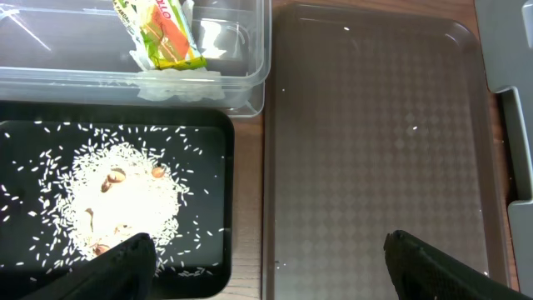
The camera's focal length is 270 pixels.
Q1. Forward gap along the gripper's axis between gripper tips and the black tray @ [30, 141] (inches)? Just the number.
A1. 7.7

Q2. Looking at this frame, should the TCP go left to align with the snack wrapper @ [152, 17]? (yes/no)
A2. yes

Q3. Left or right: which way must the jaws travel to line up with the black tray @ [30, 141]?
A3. left

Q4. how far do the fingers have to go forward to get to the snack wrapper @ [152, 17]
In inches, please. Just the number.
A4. 8.2

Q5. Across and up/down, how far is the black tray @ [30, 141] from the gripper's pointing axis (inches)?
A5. left by 10.2, down by 1.9

